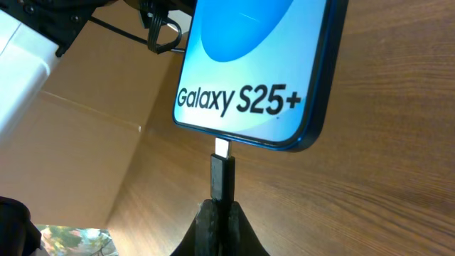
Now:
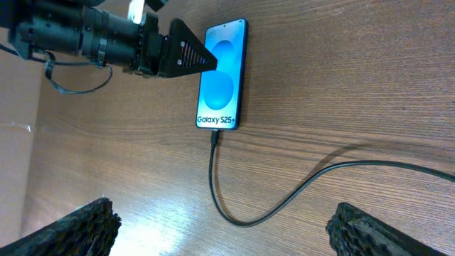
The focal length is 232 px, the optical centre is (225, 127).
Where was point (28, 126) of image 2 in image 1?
[139, 127]
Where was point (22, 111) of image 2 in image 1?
[139, 113]
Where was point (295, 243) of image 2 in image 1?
out of view
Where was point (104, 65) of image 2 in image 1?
moved
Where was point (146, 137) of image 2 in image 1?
[252, 172]
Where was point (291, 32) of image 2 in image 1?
out of view
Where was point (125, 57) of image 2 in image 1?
moved
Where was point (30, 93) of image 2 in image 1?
[149, 100]
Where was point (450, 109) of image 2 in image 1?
out of view
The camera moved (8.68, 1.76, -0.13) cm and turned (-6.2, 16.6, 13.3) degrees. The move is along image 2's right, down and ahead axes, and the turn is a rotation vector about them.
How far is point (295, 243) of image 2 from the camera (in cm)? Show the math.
In image 1: out of view, so can't triangulate
Estimated depth ≈ 26.1 cm
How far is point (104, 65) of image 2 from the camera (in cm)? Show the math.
In image 1: it moved, so can't triangulate
Estimated depth ≈ 23.7 cm
